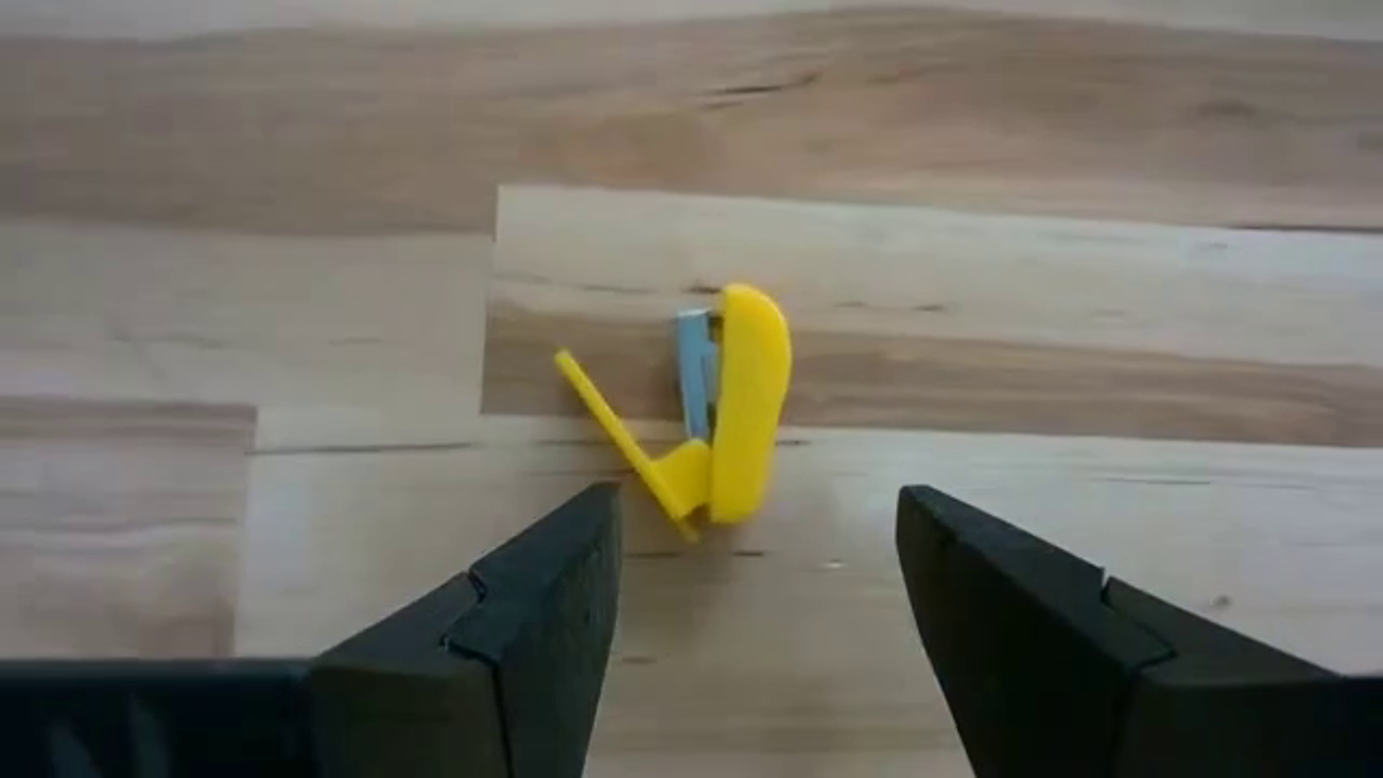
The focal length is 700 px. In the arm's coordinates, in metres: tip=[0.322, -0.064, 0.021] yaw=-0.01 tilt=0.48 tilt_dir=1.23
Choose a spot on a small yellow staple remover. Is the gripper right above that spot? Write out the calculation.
Small yellow staple remover: at (707, 474)
Spot straight below the gripper: (745, 512)
Gap right in the image ~ -0.006 m
Gap up in the image ~ 0.006 m
Image right, in the arm's axes = (cos(yaw), sin(yaw)) = (cos(-0.01), sin(-0.01)) = (1.000, -0.010)
Image up, in the arm's axes = (-sin(yaw), cos(yaw)) = (0.010, 1.000)
Move = gap right * image right + gap up * image up = -0.006 * (1.000, -0.010) + 0.006 * (0.010, 1.000) = (-0.006, 0.006) m
Target = tip + move = (0.322, -0.064) + (-0.006, 0.006) = (0.316, -0.058) m
Length of the move = sqrt((-0.006)**2 + 0.006**2) = 0.008 m
Lined up (within 0.02 m)? 0.008 < 0.02, so yes
